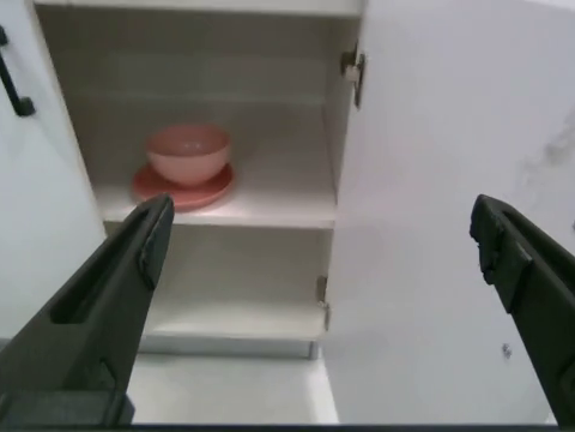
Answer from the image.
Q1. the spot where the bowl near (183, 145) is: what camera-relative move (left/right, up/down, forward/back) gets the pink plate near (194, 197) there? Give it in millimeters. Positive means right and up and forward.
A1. [-41, 96, 80]

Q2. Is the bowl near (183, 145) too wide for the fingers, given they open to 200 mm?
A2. no

